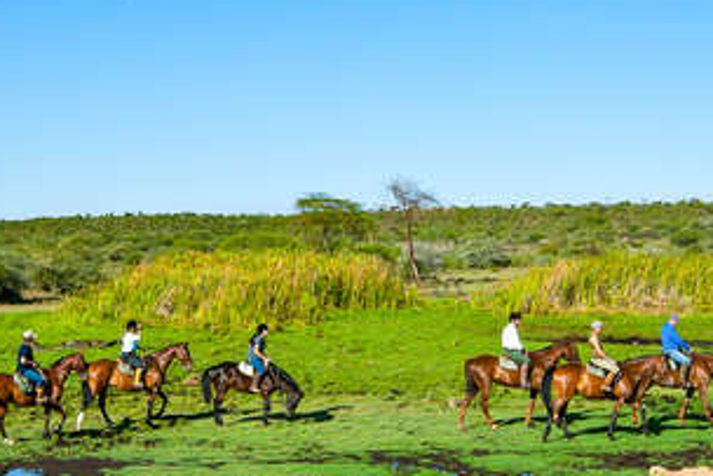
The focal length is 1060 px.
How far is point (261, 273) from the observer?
33707 mm

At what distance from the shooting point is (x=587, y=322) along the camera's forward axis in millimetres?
32640

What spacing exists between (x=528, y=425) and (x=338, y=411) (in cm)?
385

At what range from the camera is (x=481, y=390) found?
60.1ft

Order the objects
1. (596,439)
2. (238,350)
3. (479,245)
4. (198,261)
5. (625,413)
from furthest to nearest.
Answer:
(479,245) → (198,261) → (238,350) → (625,413) → (596,439)

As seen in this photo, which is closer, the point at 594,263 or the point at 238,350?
the point at 238,350

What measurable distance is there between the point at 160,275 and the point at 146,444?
56.9 feet

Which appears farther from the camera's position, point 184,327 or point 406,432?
point 184,327

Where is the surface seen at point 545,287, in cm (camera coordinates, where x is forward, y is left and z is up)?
(3604, -634, -168)

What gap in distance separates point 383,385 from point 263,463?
26.7 ft

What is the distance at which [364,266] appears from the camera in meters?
36.5

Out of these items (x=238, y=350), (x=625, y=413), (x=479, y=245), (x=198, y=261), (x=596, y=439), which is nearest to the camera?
(x=596, y=439)

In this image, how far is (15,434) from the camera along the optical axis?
1815 cm

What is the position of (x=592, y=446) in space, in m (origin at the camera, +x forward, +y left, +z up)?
(16.08, -3.57, -3.17)

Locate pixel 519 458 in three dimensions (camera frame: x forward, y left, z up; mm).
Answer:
(15242, -2352, -3184)

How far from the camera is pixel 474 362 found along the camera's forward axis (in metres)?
18.4

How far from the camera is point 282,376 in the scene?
19521mm

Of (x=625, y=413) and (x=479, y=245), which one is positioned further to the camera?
(x=479, y=245)

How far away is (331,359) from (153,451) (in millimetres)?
10662

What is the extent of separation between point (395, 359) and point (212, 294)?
8425 millimetres

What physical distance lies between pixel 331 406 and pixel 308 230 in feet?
131

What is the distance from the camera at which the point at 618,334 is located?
3034cm

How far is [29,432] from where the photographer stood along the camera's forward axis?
1844cm
